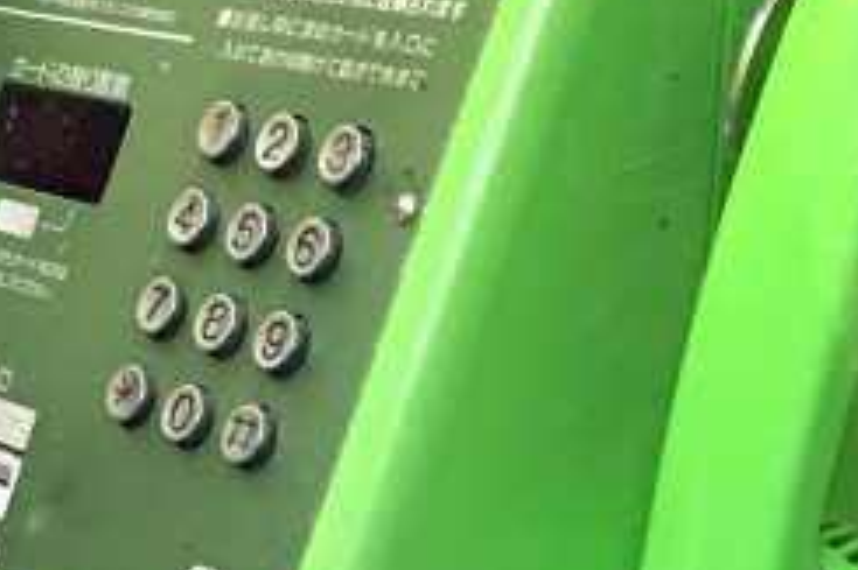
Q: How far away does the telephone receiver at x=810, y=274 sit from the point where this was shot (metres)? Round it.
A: 0.83m
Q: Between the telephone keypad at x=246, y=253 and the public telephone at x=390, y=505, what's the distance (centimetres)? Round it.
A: 7cm
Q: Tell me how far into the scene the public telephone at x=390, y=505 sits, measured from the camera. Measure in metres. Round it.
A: 0.83m
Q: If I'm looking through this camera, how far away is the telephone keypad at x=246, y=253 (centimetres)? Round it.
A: 87cm
